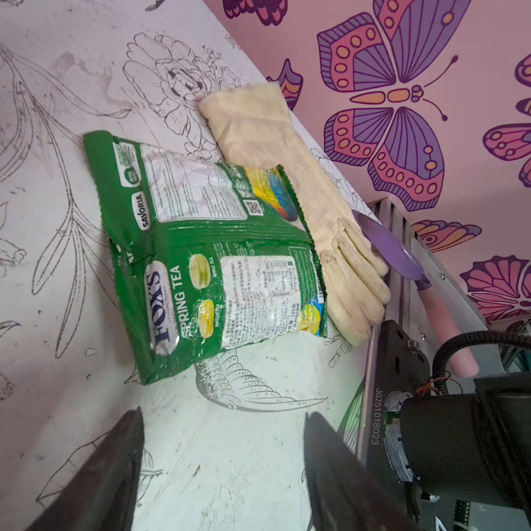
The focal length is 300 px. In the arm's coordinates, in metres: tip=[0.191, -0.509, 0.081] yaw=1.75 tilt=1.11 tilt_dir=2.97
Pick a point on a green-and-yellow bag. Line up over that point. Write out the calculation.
Green-and-yellow bag: pixel (209, 258)
Going straight down, the gripper lands at: (144, 434)
Offset right in the image ≈ 0.010 m
Offset up in the image ≈ 0.075 m
Image right, in the arm's axes = (cos(yaw), sin(yaw)) = (cos(1.75), sin(1.75)) = (-0.178, 0.984)
Image up, in the arm's axes = (-sin(yaw), cos(yaw)) = (-0.984, -0.178)
Move = offset right × image right + offset up × image up = 0.010 × (-0.178, 0.984) + 0.075 × (-0.984, -0.178) = (-0.076, -0.004) m
Target = tip + move = (0.191, -0.509) + (-0.076, -0.004) = (0.115, -0.513) m
Distance to move = √((-0.076)² + (-0.004)²) = 0.076 m
Already lined up (within 0.02 m)? 0.076 ≥ 0.02, so no
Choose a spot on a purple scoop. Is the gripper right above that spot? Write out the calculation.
Purple scoop: pixel (394, 255)
Going straight down, the gripper lands at: (144, 434)
Offset right in the image ≈ 0.251 m
Offset up in the image ≈ 0.164 m
Image right, in the arm's axes = (cos(yaw), sin(yaw)) = (cos(1.75), sin(1.75)) = (-0.178, 0.984)
Image up, in the arm's axes = (-sin(yaw), cos(yaw)) = (-0.984, -0.178)
Move = offset right × image right + offset up × image up = 0.251 × (-0.178, 0.984) + 0.164 × (-0.984, -0.178) = (-0.206, 0.218) m
Target = tip + move = (0.191, -0.509) + (-0.206, 0.218) = (-0.015, -0.291) m
Distance to move = √((-0.206)² + 0.218²) = 0.300 m
Lined up (within 0.02 m)? 0.300 ≥ 0.02, so no
